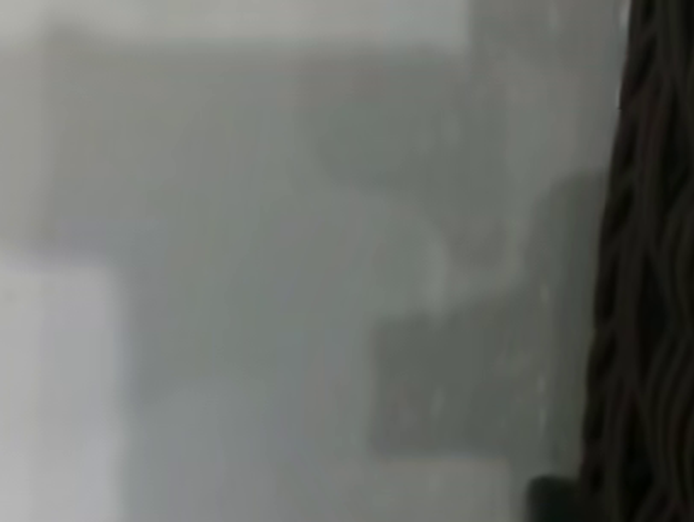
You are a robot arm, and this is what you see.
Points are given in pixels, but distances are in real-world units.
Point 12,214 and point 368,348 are 6.0 cm apart.
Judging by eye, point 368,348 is 17.7 cm from the camera.
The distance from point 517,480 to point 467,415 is 1.5 cm.
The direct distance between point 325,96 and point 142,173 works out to 3.2 cm.
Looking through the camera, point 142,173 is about 17.0 cm away.
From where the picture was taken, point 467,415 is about 18.3 cm away.
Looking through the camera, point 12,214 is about 16.7 cm away.
